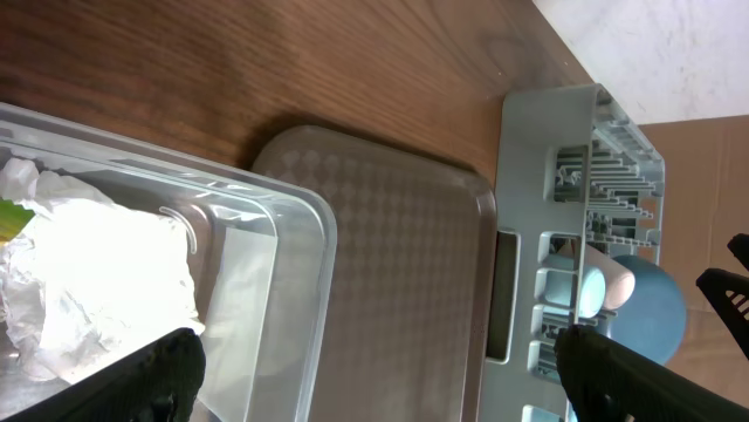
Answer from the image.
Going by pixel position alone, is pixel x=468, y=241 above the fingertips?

yes

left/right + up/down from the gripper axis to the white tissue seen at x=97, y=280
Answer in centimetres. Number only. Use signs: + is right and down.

[-11.6, 2.3]

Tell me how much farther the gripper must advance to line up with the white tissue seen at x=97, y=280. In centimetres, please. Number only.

5.8

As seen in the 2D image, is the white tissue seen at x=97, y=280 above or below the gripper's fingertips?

above

